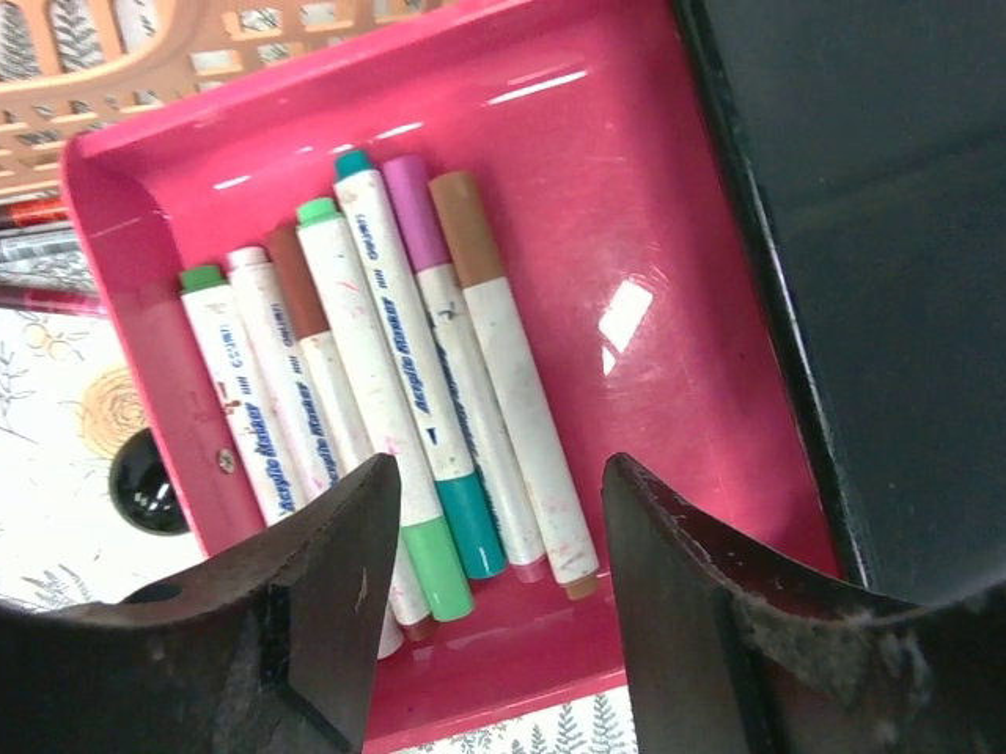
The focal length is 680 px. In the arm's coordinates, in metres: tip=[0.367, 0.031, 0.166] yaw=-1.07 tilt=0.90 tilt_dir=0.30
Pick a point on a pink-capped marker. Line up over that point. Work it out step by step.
Pink-capped marker: at (406, 172)
Spot straight below the gripper: (466, 451)
Gap right in the picture ≈ -0.016 m
Gap up in the picture ≈ 0.074 m
Picture right, in the arm's axes = (cos(yaw), sin(yaw)) = (cos(-1.07), sin(-1.07)) = (0.480, -0.877)
Picture up, in the arm's axes = (-sin(yaw), cos(yaw)) = (0.877, 0.480)
Move = gap right × picture right + gap up × picture up = -0.016 × (0.480, -0.877) + 0.074 × (0.877, 0.480) = (0.057, 0.050) m
Goal = tip + move = (0.367, 0.031) + (0.057, 0.050) = (0.424, 0.081) m
Length of the move = √(0.057² + 0.050²) = 0.076 m
Lined up already (within 0.02 m)? 0.076 ≥ 0.02, so no
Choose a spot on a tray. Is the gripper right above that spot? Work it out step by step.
Tray: at (536, 95)
Spot straight below the gripper: (466, 451)
Gap right in the picture ≈ 0.017 m
Gap up in the picture ≈ 0.096 m
Picture right, in the arm's axes = (cos(yaw), sin(yaw)) = (cos(-1.07), sin(-1.07)) = (0.480, -0.877)
Picture up, in the arm's axes = (-sin(yaw), cos(yaw)) = (0.877, 0.480)
Move = gap right × picture right + gap up × picture up = 0.017 × (0.480, -0.877) + 0.096 × (0.877, 0.480) = (0.092, 0.031) m
Goal = tip + move = (0.367, 0.031) + (0.092, 0.031) = (0.459, 0.062) m
Length of the move = √(0.092² + 0.031²) = 0.097 m
Lined up (within 0.02 m)? 0.097 ≥ 0.02, so no
